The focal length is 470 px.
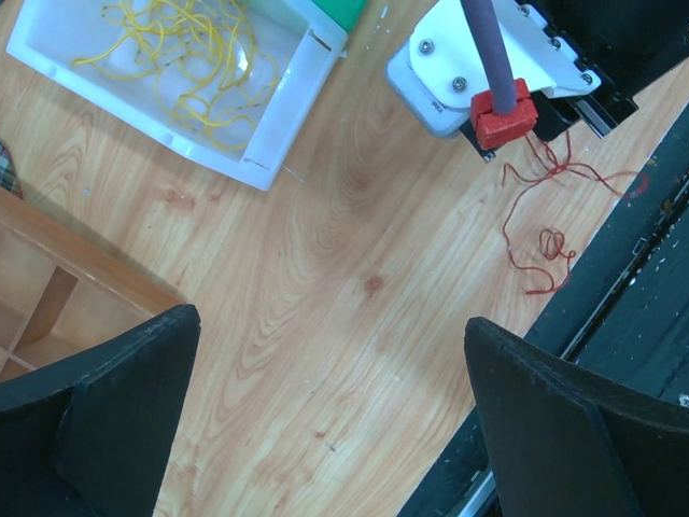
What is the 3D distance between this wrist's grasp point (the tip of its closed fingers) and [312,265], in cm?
21.3

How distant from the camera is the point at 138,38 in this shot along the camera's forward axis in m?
0.350

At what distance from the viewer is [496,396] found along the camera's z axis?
0.391ft

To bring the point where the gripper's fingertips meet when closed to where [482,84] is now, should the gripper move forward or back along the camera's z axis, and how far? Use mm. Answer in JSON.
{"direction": "forward", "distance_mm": 26}

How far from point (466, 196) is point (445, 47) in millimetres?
176

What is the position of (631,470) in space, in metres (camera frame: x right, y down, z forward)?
(0.041, 0.030, 0.067)

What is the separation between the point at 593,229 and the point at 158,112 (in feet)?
1.084

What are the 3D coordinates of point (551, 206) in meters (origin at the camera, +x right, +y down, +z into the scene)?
(0.148, -0.037, 0.335)

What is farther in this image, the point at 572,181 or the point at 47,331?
the point at 47,331

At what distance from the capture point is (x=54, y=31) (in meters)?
0.303

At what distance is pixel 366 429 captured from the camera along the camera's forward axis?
1.215 ft

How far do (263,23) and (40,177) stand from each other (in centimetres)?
22.5

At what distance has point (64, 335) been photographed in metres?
0.380

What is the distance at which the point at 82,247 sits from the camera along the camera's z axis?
354 mm

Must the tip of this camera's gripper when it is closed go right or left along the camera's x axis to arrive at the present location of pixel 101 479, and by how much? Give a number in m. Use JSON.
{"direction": "left", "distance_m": 0.043}

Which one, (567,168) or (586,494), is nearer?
(586,494)

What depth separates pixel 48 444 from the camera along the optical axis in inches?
2.83

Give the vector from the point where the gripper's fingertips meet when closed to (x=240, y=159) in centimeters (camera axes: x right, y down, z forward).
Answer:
(-6.5, -8.6, 16.1)

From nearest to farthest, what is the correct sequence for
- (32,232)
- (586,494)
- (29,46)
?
(586,494) < (29,46) < (32,232)

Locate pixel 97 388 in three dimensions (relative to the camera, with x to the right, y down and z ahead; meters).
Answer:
(-0.047, 0.025, 0.087)

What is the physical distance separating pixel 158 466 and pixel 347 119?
0.923 ft

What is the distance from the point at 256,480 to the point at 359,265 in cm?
20.3

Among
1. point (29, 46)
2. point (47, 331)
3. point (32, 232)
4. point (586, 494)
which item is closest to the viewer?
point (586, 494)

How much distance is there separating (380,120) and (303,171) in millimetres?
69

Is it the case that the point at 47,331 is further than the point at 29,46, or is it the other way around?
the point at 47,331

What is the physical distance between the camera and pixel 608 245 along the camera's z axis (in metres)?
0.337

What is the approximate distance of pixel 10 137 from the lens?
380mm
